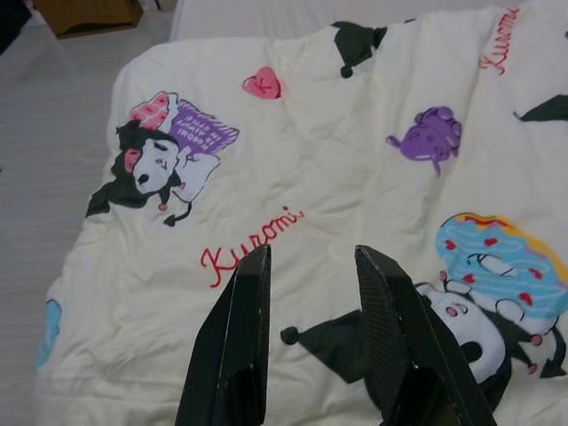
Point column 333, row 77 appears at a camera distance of 23 in.
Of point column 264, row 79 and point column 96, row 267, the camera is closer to point column 96, row 267.
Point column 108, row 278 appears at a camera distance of 17 in.
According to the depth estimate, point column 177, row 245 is 18 in from the camera.
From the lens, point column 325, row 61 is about 24 in away.
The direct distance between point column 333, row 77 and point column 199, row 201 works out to 12 in.
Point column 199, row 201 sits 19 in from the camera.
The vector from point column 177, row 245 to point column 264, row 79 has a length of 13 in.
